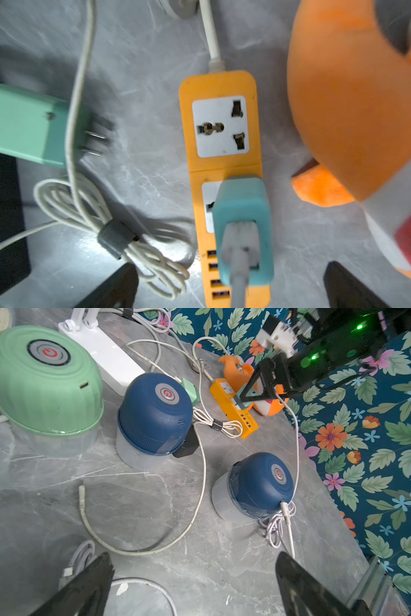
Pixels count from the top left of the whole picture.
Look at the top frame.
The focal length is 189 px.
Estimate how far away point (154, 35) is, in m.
0.140
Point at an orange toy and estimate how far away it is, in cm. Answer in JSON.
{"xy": [371, 117], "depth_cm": 9.7}
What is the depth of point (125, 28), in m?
0.140
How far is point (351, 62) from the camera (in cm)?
9.6
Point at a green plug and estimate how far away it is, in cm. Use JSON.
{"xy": [26, 128], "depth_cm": 11.9}
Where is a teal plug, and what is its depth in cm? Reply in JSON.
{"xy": [242, 202], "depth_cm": 8.6}
